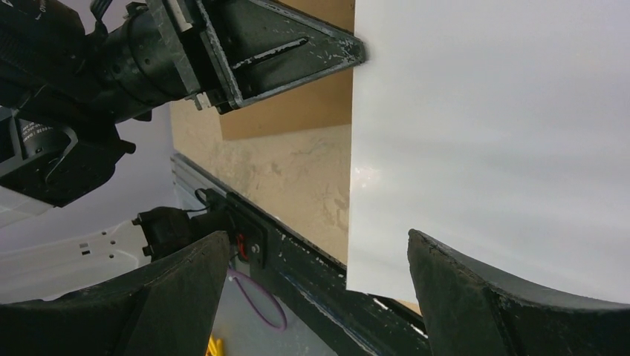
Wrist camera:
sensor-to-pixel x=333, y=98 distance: 31.1 centimetres.
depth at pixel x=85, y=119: 22.8 centimetres.
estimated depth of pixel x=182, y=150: 67.3 centimetres.
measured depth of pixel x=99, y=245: 39.1 centimetres.
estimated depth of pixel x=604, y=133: 16.8 centimetres.
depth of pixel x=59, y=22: 18.6 centimetres.
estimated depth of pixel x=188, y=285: 10.2 centimetres.
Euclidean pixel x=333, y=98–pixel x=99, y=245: 33.5 centimetres.
